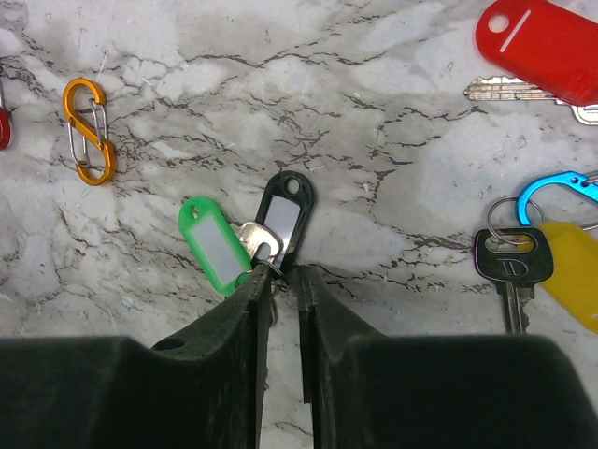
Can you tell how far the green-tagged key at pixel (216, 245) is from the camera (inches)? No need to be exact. 6 inches.
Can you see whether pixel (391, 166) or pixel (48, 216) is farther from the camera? Pixel (48, 216).
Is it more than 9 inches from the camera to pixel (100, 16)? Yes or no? No.
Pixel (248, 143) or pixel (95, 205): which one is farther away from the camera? Pixel (95, 205).
